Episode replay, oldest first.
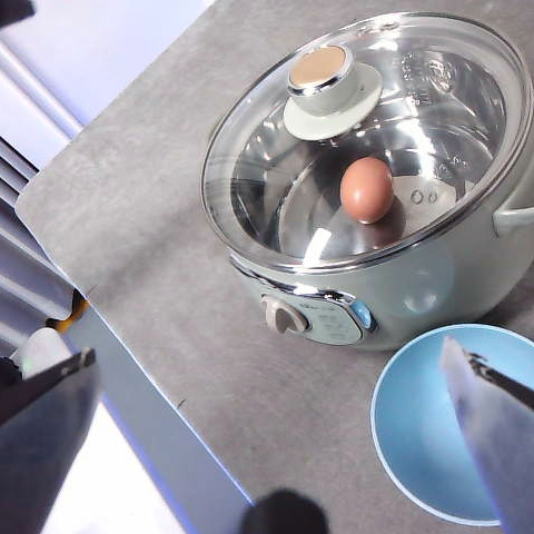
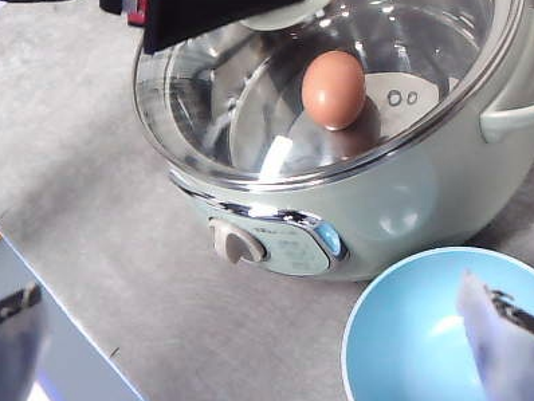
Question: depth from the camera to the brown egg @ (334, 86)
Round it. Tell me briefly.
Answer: Maybe 0.38 meters.

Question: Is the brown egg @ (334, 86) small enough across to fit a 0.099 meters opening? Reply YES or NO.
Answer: YES

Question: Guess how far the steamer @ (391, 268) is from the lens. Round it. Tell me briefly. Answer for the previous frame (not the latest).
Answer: Roughly 0.30 meters.

